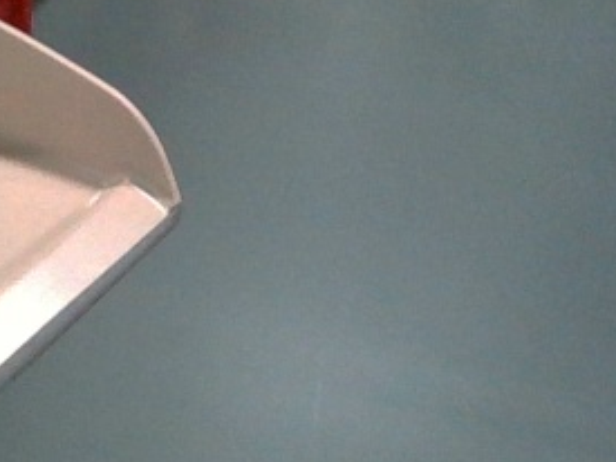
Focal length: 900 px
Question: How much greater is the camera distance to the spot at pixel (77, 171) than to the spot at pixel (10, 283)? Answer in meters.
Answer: About 0.047 m

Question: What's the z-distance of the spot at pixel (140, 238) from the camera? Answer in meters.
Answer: About 0.271 m

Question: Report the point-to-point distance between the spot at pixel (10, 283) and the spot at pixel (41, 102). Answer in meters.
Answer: About 0.072 m

